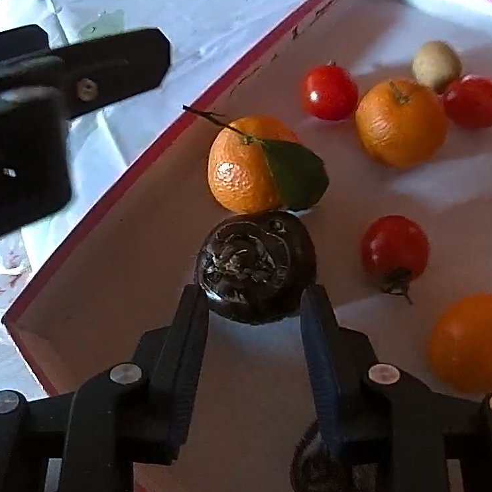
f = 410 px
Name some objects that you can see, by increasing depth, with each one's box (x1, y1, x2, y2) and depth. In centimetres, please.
- red cherry tomato: [360, 215, 430, 299], 13.6 cm
- small beige round fruit: [412, 41, 461, 92], 18.0 cm
- red cherry tomato: [301, 64, 358, 121], 18.2 cm

